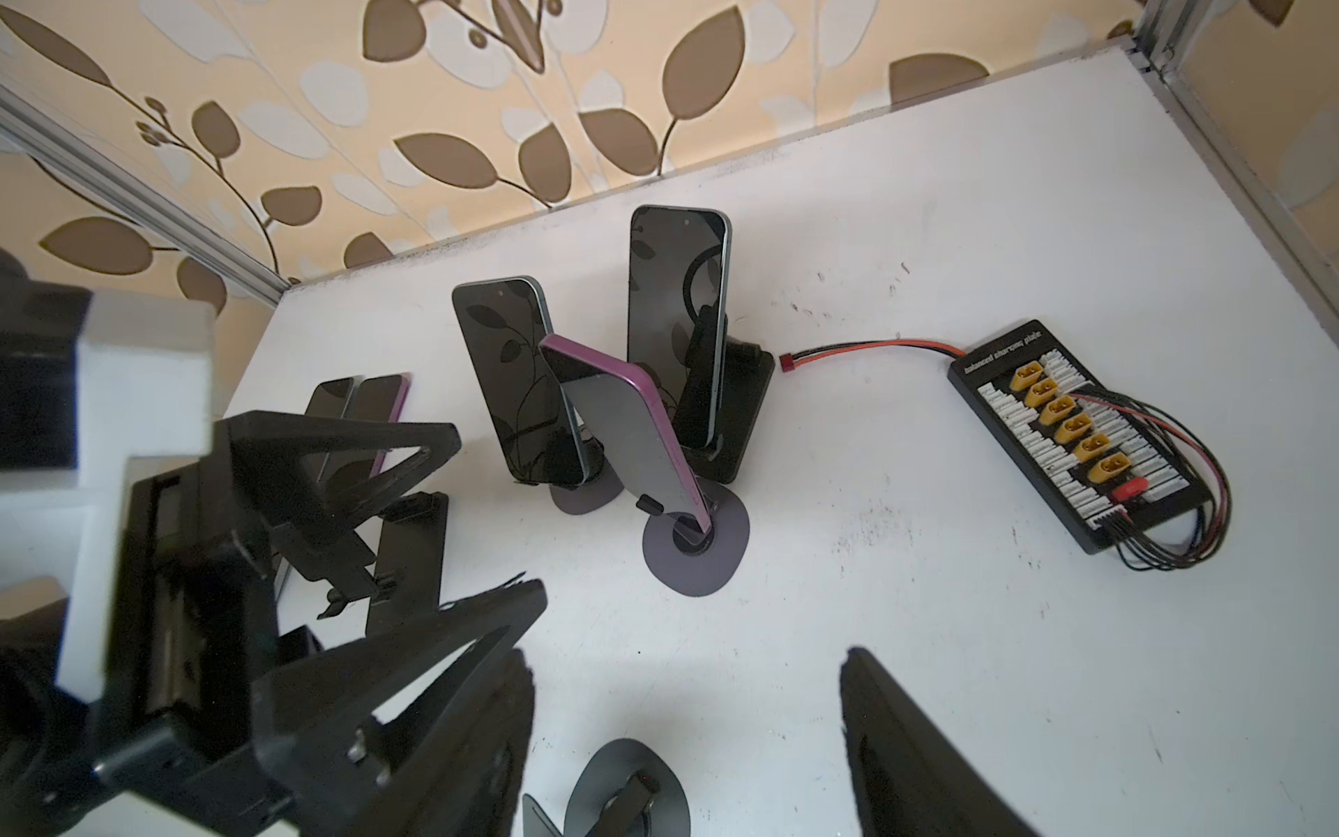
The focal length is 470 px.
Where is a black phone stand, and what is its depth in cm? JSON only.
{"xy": [746, 370], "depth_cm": 40.9}
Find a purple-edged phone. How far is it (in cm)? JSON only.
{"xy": [611, 393], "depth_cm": 21.7}
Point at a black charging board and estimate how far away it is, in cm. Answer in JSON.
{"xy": [1076, 498], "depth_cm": 28.6}
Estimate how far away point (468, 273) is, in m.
0.626
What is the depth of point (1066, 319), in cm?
34.8
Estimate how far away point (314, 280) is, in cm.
70.8
